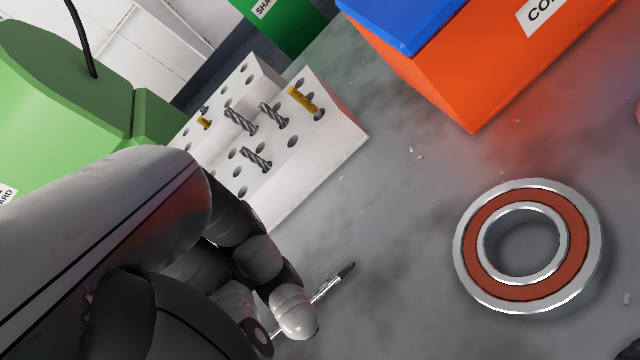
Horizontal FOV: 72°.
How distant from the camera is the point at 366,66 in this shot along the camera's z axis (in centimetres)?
45.8

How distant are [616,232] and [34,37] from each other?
74.2 centimetres

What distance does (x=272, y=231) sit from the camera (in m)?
0.428

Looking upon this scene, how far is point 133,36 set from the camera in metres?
1.825

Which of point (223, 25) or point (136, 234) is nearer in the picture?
point (136, 234)

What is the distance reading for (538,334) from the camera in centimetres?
23.0

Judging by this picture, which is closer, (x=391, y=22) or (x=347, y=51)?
(x=391, y=22)

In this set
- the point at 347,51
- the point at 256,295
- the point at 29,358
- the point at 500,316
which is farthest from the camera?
the point at 347,51

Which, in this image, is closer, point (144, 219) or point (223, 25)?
point (144, 219)

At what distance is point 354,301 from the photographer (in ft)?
1.051

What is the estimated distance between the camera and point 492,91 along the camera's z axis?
0.302m

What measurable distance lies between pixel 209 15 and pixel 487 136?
1.047 meters

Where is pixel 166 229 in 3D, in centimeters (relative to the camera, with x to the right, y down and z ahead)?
(-4.4, 1.4, 12.6)

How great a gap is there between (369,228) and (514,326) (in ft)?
0.432

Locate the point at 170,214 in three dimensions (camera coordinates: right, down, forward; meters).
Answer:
(-0.044, 0.010, 0.130)

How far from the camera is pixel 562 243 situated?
0.226m

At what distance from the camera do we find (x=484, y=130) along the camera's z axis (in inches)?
12.47

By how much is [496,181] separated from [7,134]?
61.3 centimetres

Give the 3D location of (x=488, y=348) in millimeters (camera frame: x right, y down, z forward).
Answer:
(93, 93, 243)

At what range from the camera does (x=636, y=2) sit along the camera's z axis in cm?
28.5

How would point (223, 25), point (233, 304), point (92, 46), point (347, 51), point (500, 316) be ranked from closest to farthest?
point (233, 304) → point (500, 316) → point (347, 51) → point (223, 25) → point (92, 46)

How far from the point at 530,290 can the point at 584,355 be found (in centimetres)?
3.7

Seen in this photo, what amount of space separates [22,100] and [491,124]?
1.876 ft
